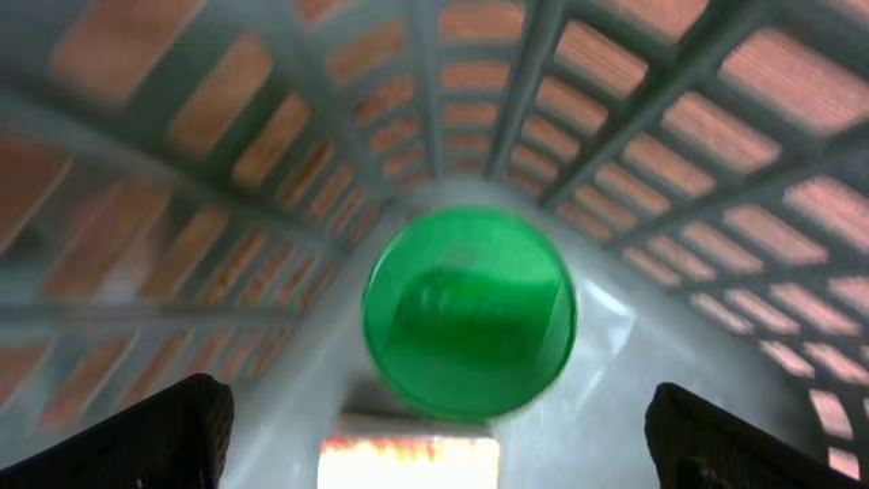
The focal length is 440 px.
sideways move to the green lid = 0.4 in to the right.
axial distance tip to the green lid = 1.9 in.
